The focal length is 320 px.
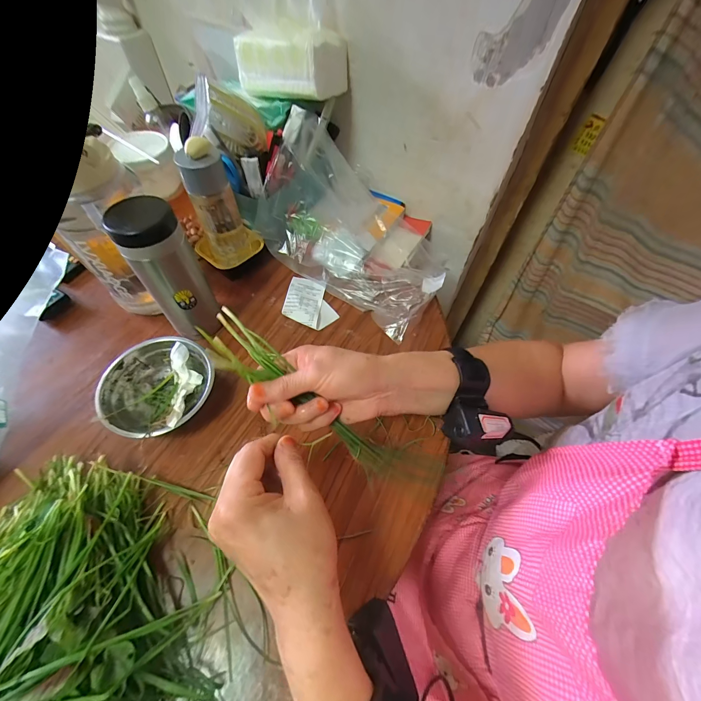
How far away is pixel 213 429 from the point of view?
0.383 m

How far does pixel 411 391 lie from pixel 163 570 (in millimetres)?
296

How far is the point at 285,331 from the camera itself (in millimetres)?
467

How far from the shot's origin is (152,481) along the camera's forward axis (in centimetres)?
33.9

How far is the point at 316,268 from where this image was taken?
0.504 m

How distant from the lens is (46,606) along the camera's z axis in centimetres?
24.5

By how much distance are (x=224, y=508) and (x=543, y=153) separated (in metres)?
0.676

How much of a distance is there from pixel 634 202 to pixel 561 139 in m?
0.185

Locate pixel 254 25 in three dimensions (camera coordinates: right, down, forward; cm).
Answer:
(-13.2, -44.6, 44.1)

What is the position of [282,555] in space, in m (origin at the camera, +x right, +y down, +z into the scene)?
(-0.044, 0.133, 0.209)

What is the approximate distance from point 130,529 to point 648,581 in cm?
41.1

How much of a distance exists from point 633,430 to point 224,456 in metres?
0.384

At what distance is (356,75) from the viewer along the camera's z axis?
49.3cm

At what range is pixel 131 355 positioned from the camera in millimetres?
394

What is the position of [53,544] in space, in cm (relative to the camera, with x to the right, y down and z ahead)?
(-24.9, 16.2, 27.0)

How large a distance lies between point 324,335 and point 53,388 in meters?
0.351

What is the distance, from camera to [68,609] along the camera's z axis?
24.9 centimetres

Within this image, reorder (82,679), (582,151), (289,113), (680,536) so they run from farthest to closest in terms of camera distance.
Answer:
(582,151) → (289,113) → (82,679) → (680,536)

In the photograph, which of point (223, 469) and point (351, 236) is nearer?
point (223, 469)

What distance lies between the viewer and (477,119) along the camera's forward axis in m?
0.427

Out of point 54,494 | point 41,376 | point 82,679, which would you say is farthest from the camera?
point 41,376

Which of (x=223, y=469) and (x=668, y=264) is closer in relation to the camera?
(x=223, y=469)
